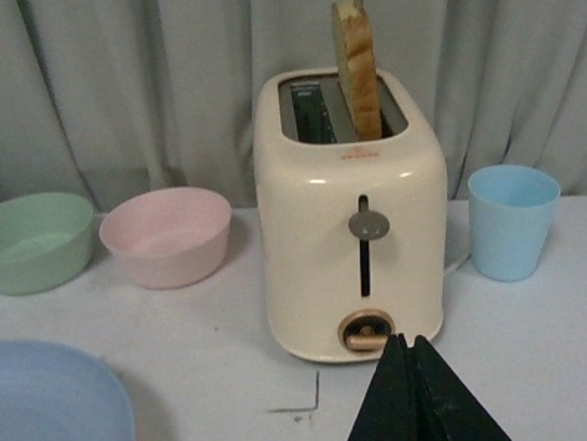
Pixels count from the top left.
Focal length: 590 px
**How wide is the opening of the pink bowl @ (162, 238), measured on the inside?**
10.9 centimeters.

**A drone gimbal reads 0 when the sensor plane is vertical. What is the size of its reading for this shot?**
31 deg.

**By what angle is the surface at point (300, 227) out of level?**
83 deg.

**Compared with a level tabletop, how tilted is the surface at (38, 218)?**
66 deg.

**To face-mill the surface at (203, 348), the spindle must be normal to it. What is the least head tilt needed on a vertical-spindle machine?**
0 deg.

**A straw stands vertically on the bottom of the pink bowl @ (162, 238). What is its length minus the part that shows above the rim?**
4.1 centimeters.

